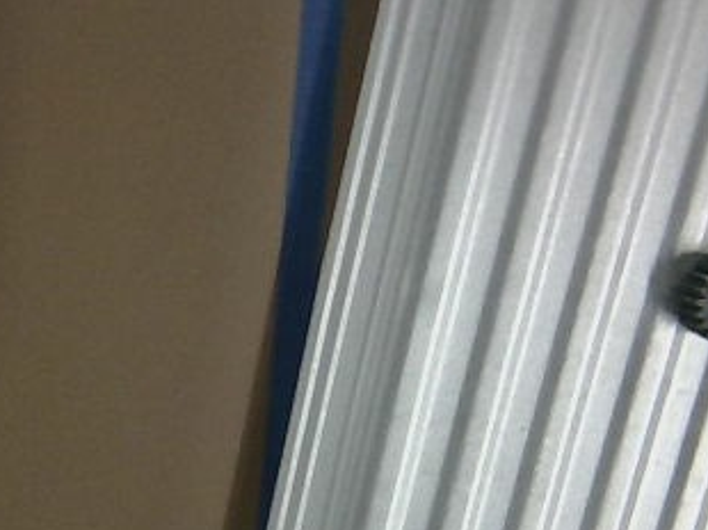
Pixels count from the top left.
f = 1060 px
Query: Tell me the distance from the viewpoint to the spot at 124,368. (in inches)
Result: Roughly 10.4 inches.
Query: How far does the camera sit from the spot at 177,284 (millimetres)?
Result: Roughly 263 millimetres.
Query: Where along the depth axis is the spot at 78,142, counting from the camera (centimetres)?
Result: Roughly 25.6 centimetres.
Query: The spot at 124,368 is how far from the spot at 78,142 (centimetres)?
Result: Roughly 5.8 centimetres.
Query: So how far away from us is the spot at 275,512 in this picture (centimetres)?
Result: Roughly 26.7 centimetres.
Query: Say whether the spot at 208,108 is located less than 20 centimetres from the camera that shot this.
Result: No.
